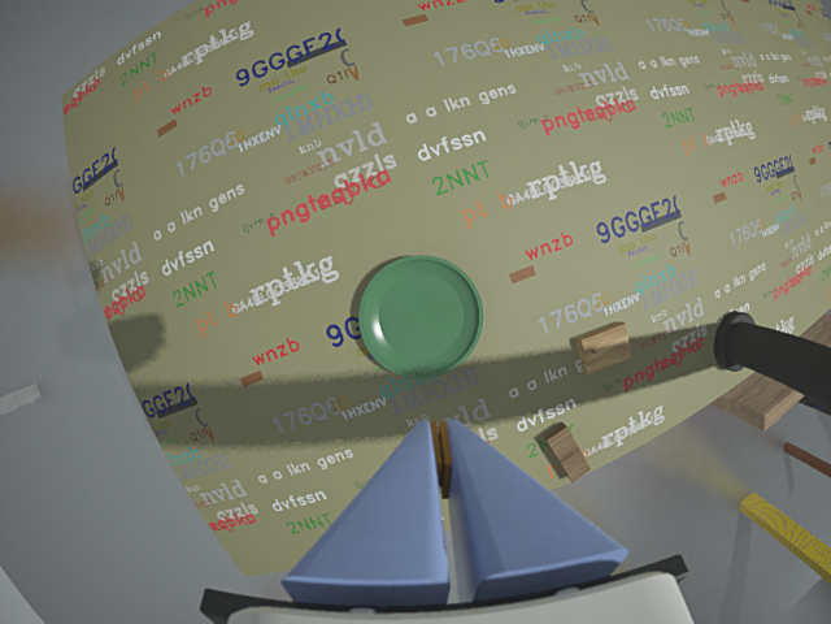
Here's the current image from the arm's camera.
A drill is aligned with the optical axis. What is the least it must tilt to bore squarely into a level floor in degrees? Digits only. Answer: 8
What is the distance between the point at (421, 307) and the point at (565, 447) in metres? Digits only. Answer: 0.25
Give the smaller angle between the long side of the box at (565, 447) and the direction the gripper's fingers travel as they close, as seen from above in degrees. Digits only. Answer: 57
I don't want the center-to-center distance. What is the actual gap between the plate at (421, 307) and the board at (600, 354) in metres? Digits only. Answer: 0.12
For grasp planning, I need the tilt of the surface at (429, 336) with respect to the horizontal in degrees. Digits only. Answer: 0
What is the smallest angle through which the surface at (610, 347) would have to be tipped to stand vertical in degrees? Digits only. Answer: 90
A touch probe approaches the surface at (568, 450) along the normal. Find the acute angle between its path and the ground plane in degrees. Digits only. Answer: 90
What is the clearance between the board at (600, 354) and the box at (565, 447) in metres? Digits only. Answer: 0.07
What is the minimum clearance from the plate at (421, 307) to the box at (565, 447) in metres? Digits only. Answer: 0.15
